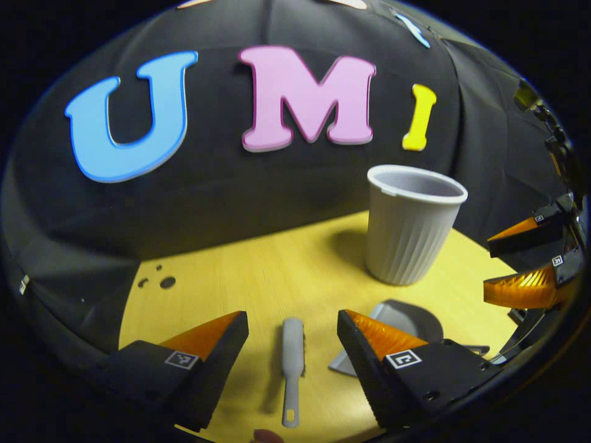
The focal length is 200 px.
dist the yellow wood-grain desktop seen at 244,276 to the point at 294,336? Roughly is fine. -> approximately 9 in
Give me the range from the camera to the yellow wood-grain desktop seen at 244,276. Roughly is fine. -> approximately 18 in
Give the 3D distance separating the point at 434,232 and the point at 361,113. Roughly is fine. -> approximately 14 in
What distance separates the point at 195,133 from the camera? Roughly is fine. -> approximately 12 in
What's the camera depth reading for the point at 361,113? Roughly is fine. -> approximately 15 in
